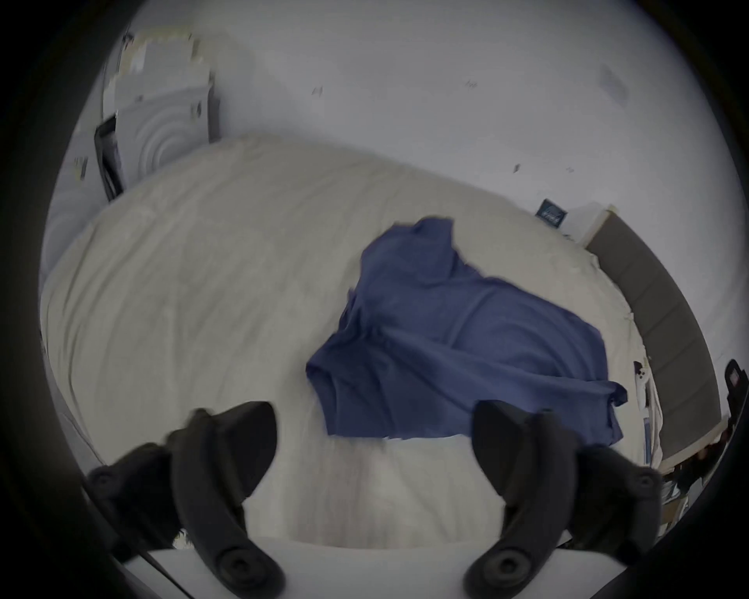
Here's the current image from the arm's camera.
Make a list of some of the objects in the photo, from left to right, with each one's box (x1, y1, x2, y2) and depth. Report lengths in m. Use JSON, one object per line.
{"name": "blue t-shirt", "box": [307, 218, 627, 445], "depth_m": 0.240}
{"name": "small dark blue box", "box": [536, 199, 567, 228], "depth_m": 0.863}

